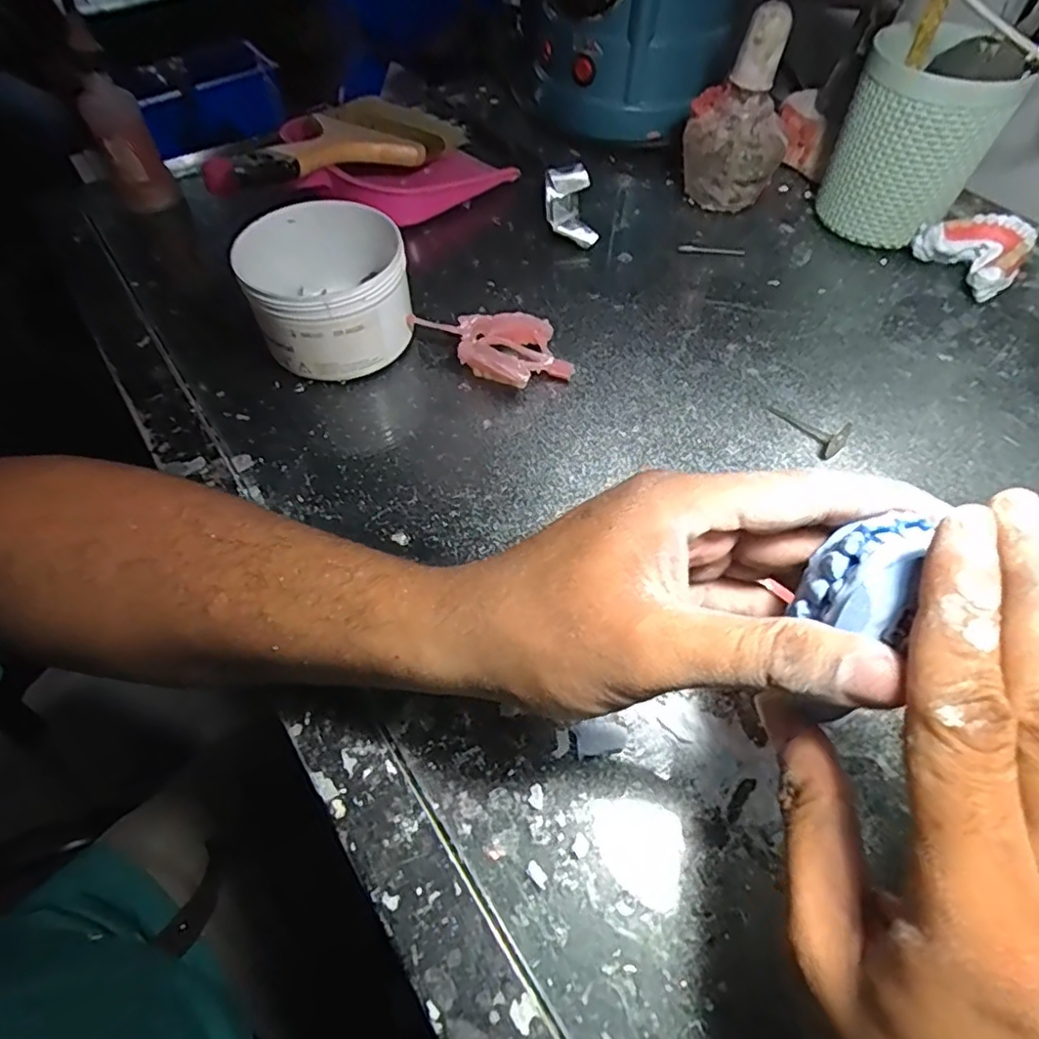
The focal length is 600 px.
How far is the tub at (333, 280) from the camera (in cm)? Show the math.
Edges: (233, 272), (407, 272)
Real size ≈ 10.3 cm
Size in pixels = 407 − 233 = 174 px
Distance from the camera = focal length × real size ÷ size in pixels = 600 × 10.3 ÷ 174 = 35.5 cm
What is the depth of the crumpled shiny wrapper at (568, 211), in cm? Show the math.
Edges: (574, 163), (587, 250)
Real size ≈ 6.4 cm
Size in pixels = √((587 − 574)² + (250 − 163)²) = 88 px
Distance from the camera = focal length × real size ÷ size in pixels = 600 × 6.4 ÷ 88 = 43.6 cm
